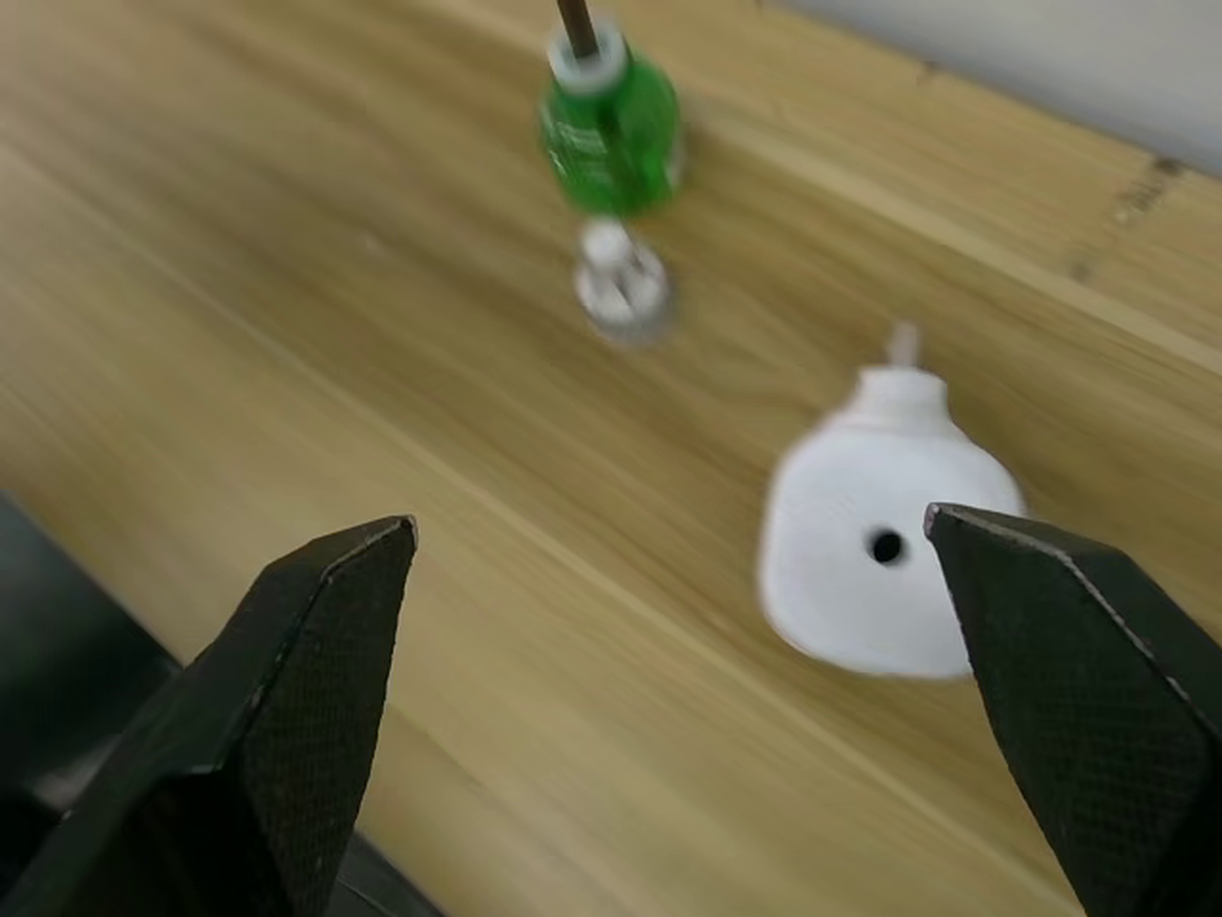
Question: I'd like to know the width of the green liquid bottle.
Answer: 41 mm

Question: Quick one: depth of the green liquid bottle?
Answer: 205 mm

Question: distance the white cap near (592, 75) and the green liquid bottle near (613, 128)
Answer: 15 mm

